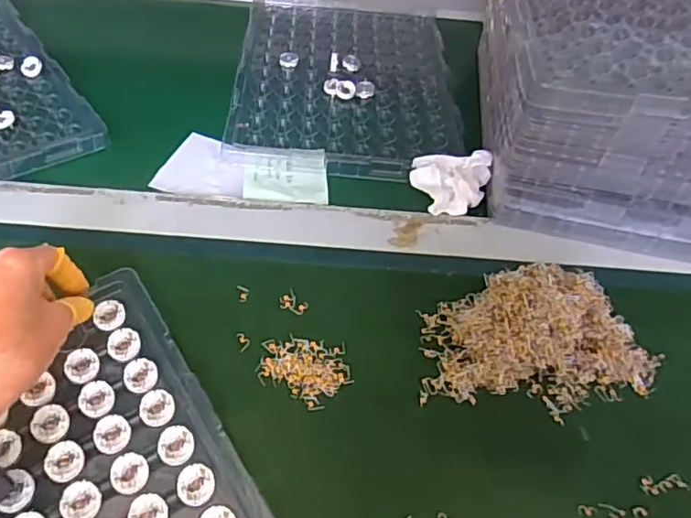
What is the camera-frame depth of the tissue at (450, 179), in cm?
54.9
